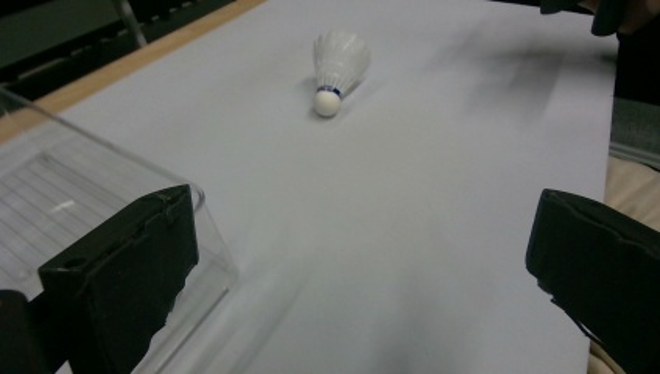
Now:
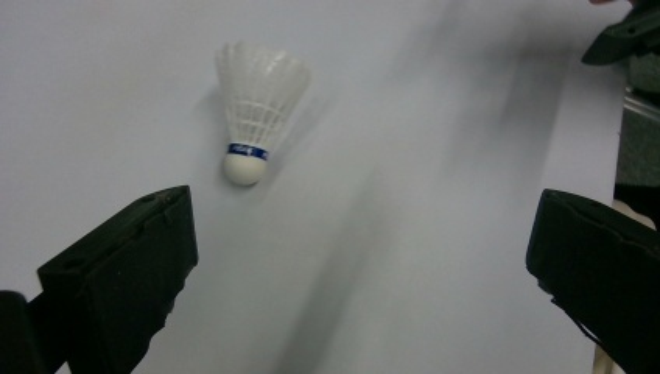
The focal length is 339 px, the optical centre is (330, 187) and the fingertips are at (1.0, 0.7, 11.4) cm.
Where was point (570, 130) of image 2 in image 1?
[567, 93]
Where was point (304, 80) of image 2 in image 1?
[367, 55]
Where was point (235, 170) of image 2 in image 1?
[321, 103]
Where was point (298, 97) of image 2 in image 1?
[363, 67]
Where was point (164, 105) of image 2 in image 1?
[276, 85]
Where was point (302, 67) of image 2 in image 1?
[366, 47]
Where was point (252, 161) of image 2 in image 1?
[333, 97]
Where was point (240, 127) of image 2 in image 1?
[326, 77]
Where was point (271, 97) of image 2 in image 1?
[346, 60]
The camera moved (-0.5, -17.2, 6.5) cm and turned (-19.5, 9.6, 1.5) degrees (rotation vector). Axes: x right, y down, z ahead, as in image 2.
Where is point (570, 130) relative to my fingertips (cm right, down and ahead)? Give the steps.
Same point in image 1: (567, 93)
Lens distortion: small
With the camera's turn undone = (567, 93) rotated by (19.5, -9.6, -1.5) degrees = (517, -38)
Shift in y = -38 − 130 = -168 px
Pixels from centre = -38 − 187 = -225 px
Depth = (focal length × move down − pixels from centre × move ahead) / shift = (339 × (-17.2) − (-225) × 6.5) / (-168) = (-5830.8 − (-1462.5)) / (-168) = -4368.3 / (-168) = 26.0 cm
Right of the camera ≈ 18.6 cm
Down from the camera ≈ -4.4 cm
From the fingertips = (right, down, depth) − fingertips = (18.6, -4.4, 26.0) − (1.0, 0.7, 11.4) = (17.6, -5.1, 14.6) cm
Between the fingers? no
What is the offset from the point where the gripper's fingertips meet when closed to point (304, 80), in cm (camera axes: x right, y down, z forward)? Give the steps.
Same point in image 1: (367, 55)
Lens distortion: small
With the camera's turn undone = (367, 55) rotated by (19.5, -9.6, -1.5) degrees = (305, -105)
Shift in y = -105 − 80 = -185 px
Pixels from centre = -105 − 187 = -292 px
Depth = (focal length × move down − pixels from centre × move ahead) / shift = (339 × (-17.2) − (-292) × 6.5) / (-185) = (-5830.8 − (-1898)) / (-185) = -3932.8 / (-185) = 21.3 cm
Right of the camera = (x − centre x) × depth / focal length = (304 − 330) × 21.3 / 339 = -1.6 cm
Down from the camera = (y − centre y) × depth / focal length = (80 − 187) × 21.3 / 339 = -6.7 cm
From the fingertips = (right, down, depth) − fingertips = (-1.6, -6.7, 21.3) − (1.0, 0.7, 11.4) = (-2.6, -7.4, 9.9) cm
Between the fingers? no
